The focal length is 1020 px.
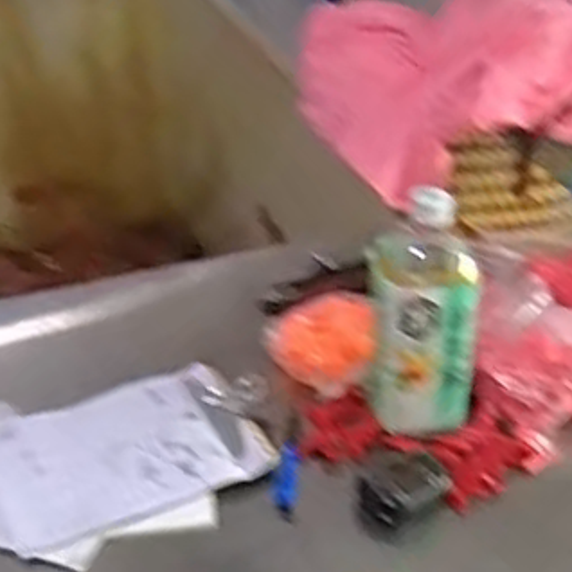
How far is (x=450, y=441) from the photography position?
876mm

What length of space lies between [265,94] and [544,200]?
1421 millimetres

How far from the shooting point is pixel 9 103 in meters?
2.226

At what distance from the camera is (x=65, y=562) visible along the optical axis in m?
0.767

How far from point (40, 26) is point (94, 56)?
12.2 centimetres

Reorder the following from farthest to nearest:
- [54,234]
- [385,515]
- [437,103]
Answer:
[54,234] > [437,103] > [385,515]

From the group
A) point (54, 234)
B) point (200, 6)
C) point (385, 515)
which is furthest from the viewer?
point (200, 6)

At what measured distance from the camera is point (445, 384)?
2.843ft

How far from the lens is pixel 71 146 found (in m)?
2.295

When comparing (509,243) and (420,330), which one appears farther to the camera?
(509,243)

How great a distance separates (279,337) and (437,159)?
0.223m

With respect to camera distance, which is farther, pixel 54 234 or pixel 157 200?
pixel 157 200

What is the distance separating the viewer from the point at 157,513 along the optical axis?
81.1 centimetres

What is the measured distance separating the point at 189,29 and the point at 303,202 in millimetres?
443

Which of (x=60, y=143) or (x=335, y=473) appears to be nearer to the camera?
(x=335, y=473)

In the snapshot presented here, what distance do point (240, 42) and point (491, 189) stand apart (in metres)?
1.428

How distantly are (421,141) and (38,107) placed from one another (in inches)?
58.23

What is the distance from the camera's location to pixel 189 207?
2375 millimetres

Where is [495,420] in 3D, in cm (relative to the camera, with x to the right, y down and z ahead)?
(18.7, 11.9, 89.7)

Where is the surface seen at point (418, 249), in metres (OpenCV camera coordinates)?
(0.105, -0.029, 0.813)

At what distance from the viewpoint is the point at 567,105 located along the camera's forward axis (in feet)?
3.067

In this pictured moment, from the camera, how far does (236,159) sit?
92.89 inches

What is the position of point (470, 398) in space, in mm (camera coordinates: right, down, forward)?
(164, 99, 896)
